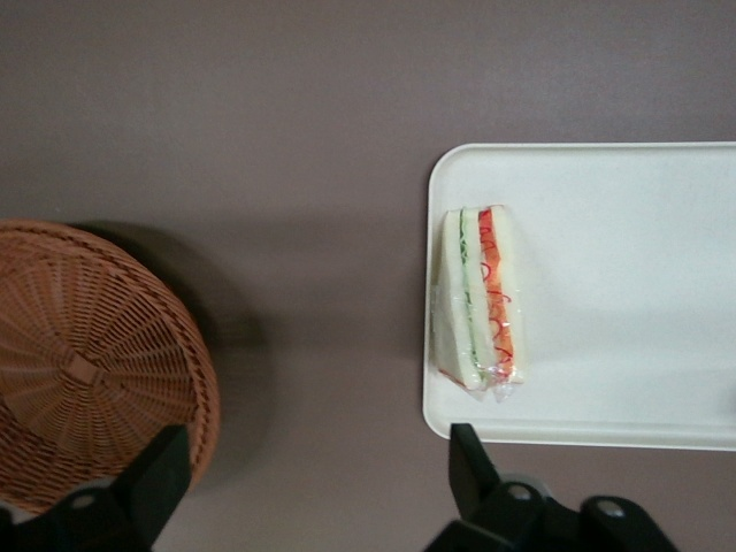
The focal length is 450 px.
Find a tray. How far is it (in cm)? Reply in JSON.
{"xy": [625, 227], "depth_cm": 36.1}
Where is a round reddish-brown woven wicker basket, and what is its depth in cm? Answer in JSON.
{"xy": [106, 362], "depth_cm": 42.2}
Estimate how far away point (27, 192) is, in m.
0.396
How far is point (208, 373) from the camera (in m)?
0.366
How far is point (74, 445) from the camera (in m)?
0.448
